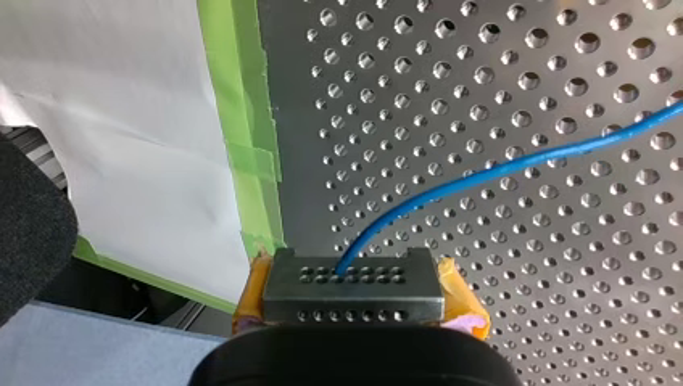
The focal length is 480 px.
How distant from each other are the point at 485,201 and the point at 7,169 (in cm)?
48.8

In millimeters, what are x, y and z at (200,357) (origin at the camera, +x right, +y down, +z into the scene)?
(-152, 161, 517)

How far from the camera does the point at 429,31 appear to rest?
0.749 ft

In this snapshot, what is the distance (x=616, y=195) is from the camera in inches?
9.49

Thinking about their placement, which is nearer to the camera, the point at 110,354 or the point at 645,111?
the point at 645,111

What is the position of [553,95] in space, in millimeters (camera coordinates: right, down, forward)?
(96, -51, 223)

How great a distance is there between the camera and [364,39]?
0.803ft

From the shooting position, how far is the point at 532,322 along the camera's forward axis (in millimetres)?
327

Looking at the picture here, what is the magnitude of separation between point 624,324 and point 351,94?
0.694 feet

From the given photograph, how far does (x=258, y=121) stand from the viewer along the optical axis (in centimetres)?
31.3

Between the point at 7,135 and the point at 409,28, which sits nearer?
the point at 409,28

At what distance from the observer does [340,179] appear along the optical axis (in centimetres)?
31.5

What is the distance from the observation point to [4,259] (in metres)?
0.494

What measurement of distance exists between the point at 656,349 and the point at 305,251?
0.243 metres

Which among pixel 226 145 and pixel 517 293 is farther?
pixel 226 145

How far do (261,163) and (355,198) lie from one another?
0.072 m

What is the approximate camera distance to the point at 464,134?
0.836ft

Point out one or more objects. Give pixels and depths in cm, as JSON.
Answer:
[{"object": "white sheet", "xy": [113, 121], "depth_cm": 40.2}]
